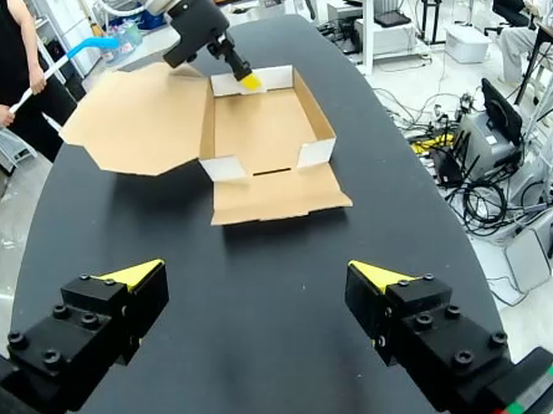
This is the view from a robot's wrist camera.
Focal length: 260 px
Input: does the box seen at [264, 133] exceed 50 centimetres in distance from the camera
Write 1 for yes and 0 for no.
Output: 0
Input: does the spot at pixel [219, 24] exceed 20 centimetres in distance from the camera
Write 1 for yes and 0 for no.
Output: 1
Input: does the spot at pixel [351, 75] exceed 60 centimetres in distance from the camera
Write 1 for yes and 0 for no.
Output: 0
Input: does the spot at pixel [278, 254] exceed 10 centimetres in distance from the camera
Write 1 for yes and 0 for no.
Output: 1
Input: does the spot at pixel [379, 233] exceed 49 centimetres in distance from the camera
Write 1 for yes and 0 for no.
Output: 0
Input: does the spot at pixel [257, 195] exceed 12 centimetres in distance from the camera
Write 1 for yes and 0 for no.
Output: 1
